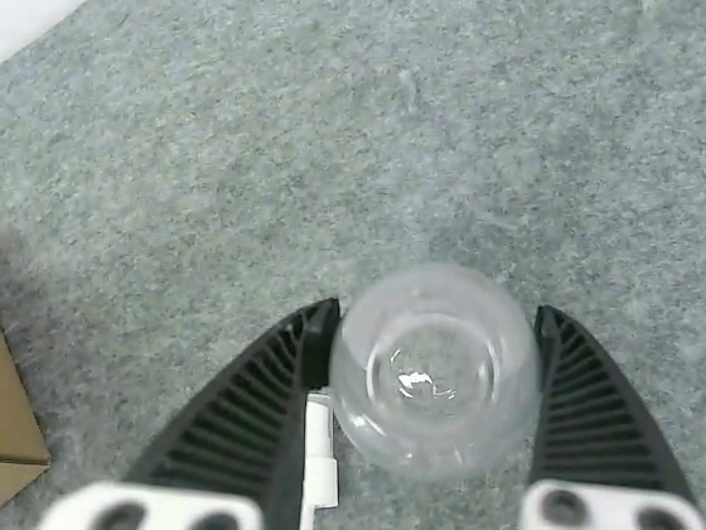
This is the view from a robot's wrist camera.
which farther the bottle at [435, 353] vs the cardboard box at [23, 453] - the cardboard box
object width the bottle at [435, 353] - 4.4 cm
